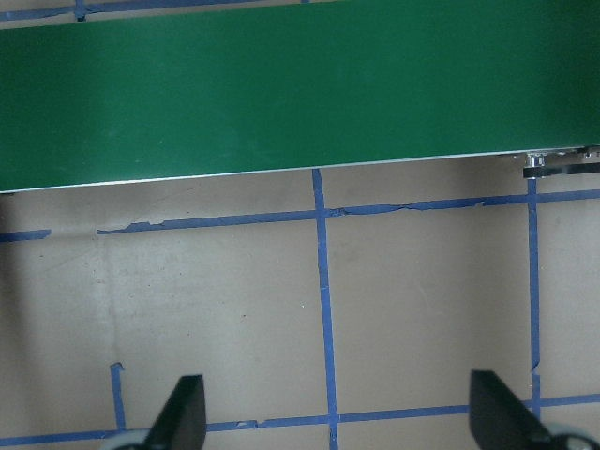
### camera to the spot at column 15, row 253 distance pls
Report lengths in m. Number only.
0.494

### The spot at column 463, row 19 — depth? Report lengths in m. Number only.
0.404

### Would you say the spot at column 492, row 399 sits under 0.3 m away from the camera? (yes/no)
Yes

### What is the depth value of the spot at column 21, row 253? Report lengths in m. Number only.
0.494

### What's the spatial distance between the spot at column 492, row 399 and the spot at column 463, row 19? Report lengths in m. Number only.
0.379

